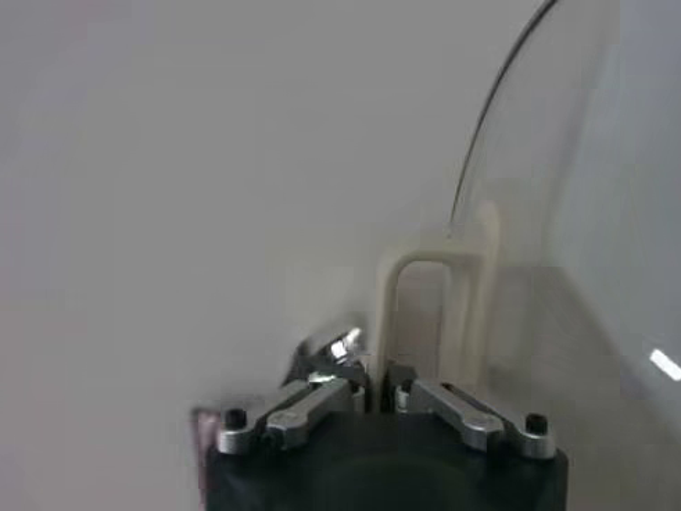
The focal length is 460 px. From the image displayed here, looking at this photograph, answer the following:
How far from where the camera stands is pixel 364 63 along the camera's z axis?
0.454 meters

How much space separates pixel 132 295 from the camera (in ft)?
1.974

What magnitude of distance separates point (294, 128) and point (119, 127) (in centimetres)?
19.0

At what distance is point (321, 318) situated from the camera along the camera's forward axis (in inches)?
23.99

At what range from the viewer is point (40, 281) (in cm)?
60.0

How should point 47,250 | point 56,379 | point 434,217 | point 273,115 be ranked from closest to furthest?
1. point 273,115
2. point 434,217
3. point 47,250
4. point 56,379

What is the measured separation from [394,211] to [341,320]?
0.163m

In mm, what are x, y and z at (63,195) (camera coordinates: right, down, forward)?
(-324, -70, 541)

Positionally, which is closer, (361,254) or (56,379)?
(361,254)

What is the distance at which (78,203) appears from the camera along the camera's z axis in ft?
1.786

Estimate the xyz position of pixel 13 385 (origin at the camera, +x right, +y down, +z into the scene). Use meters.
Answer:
(-0.491, 0.194, 0.693)

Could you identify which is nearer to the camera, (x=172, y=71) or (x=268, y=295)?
(x=172, y=71)

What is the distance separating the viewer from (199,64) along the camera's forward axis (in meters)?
0.466

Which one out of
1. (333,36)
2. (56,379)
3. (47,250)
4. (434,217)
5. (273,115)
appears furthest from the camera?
(56,379)

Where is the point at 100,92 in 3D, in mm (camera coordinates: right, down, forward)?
(-250, -169, 481)

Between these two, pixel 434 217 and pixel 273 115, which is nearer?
pixel 273 115

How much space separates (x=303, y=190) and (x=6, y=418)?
2.023ft

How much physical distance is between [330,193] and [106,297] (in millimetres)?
334

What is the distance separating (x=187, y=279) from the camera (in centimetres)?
58.4

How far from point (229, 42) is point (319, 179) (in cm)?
16.5

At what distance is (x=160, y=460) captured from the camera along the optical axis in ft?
2.415

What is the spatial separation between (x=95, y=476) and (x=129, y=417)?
6.69 inches

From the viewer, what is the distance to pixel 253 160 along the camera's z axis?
51.4 cm
